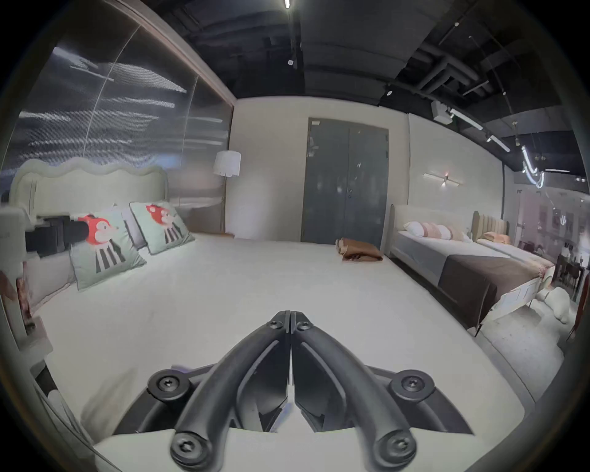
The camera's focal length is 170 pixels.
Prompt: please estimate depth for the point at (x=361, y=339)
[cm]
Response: 40 cm

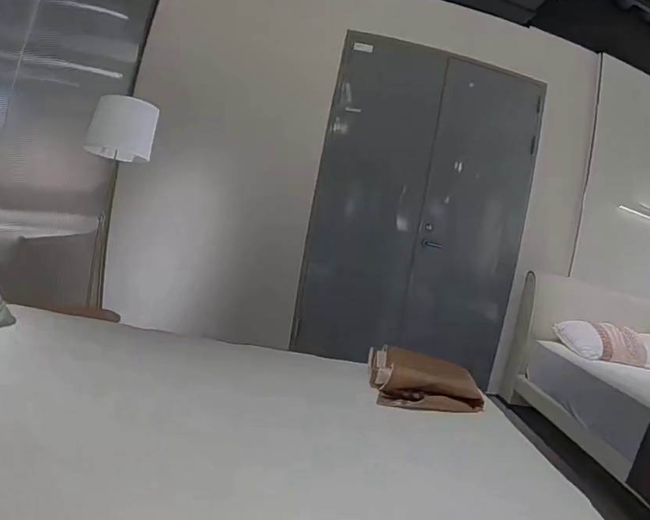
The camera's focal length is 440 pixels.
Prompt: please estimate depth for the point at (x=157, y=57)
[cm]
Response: 286 cm

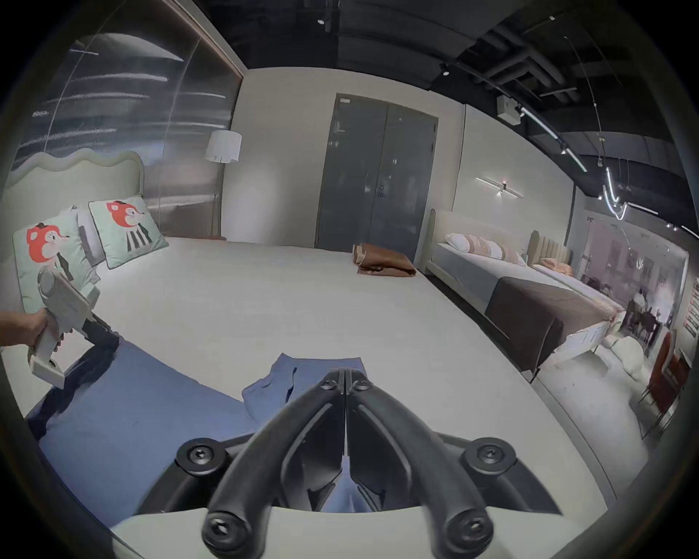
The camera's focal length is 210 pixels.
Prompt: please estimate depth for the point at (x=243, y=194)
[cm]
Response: 237 cm

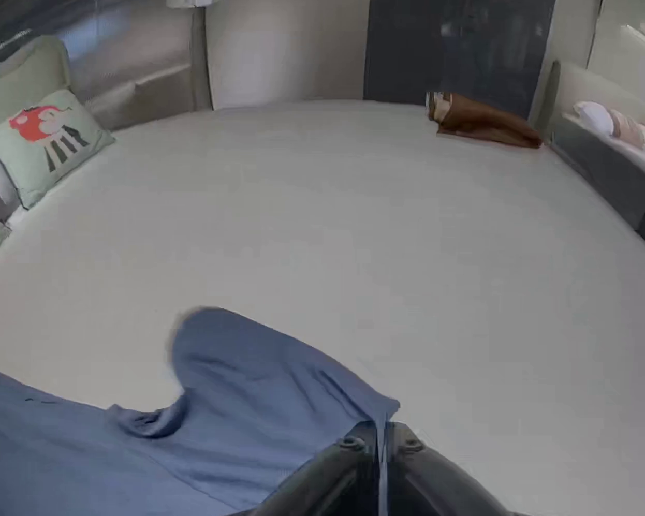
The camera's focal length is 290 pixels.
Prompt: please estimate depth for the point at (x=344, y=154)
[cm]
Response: 50 cm

